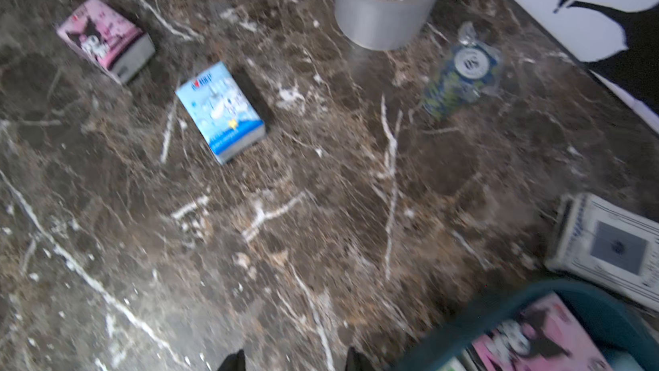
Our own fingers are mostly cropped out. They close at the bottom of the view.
I'm aiming for the pink cartoon pack located at column 102, row 35: left or right from here?
a) right
b) left
Answer: b) left
Would the hand remain short of the light blue pocket tissue pack located at column 227, row 120 following a 9 centimetres forward move along its axis?
a) Yes
b) No
Answer: a) Yes
how much to nudge the hand left or right for the light blue pocket tissue pack located at column 227, row 120
a) 6.1 centimetres to the left
b) 6.1 centimetres to the right
Answer: a) 6.1 centimetres to the left
Along the line the hand is pointing, how far ahead of the fingertips does the pink cartoon pack located at column 102, row 35 lie?
a) 2.4 centimetres
b) 11.2 centimetres
c) 5.2 centimetres
d) 24.4 centimetres
Answer: d) 24.4 centimetres
